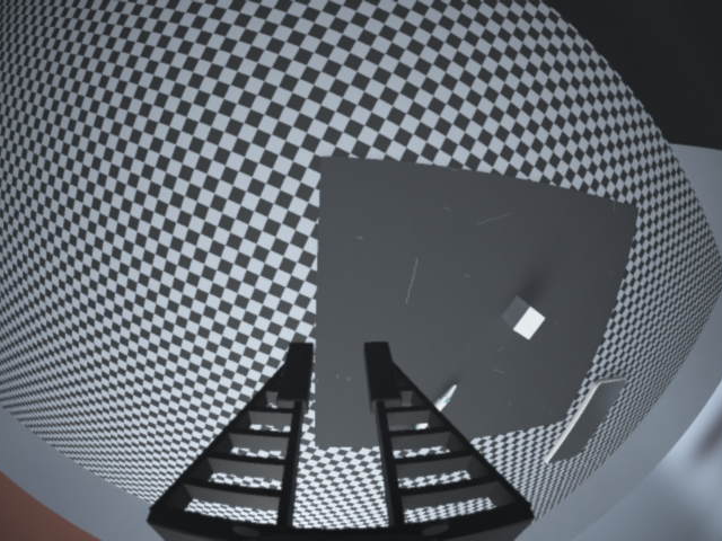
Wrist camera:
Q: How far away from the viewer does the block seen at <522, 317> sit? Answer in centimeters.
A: 22.3 cm
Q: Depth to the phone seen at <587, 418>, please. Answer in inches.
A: 12.2 in
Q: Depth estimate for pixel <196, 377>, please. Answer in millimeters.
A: 243 mm
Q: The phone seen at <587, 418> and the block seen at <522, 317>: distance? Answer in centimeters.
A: 24.7 cm
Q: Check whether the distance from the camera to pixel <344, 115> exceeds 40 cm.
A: no
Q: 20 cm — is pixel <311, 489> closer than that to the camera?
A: no
